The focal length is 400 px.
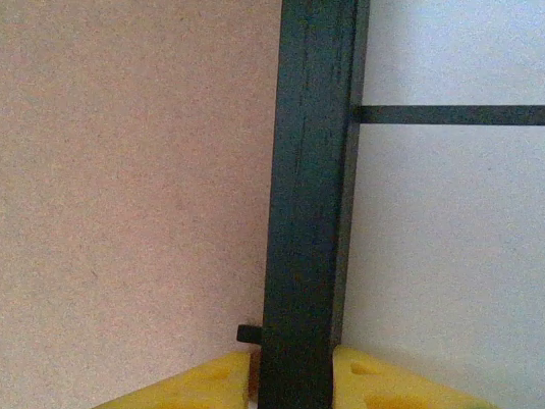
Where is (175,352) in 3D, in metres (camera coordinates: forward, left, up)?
(0.110, 0.027, -0.041)

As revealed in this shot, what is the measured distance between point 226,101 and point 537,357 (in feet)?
0.293

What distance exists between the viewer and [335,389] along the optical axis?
7.0cm

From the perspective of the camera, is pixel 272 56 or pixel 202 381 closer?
pixel 202 381

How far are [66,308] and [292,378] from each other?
3.13 inches

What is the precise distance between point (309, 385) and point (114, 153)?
8.0 centimetres

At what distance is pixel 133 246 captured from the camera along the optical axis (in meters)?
0.113

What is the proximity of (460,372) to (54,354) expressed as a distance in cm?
12.0

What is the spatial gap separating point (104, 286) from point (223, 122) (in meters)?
0.060

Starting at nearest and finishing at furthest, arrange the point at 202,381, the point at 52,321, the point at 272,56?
the point at 202,381, the point at 272,56, the point at 52,321

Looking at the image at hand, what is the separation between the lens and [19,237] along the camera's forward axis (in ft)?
0.423

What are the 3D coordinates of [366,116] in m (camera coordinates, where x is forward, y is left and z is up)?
(0.088, -0.020, 0.019)

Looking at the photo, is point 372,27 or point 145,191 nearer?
point 372,27

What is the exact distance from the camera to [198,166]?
105 mm

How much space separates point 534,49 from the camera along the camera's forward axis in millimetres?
78

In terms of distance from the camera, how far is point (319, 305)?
0.266ft

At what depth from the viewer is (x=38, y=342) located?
12.9cm

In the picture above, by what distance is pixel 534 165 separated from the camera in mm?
78

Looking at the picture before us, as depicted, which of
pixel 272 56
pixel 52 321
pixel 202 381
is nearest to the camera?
pixel 202 381

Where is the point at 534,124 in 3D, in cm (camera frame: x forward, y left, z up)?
(7.8, -5.1, 1.6)

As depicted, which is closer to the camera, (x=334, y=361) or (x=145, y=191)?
(x=334, y=361)

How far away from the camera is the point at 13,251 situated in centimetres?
13.0
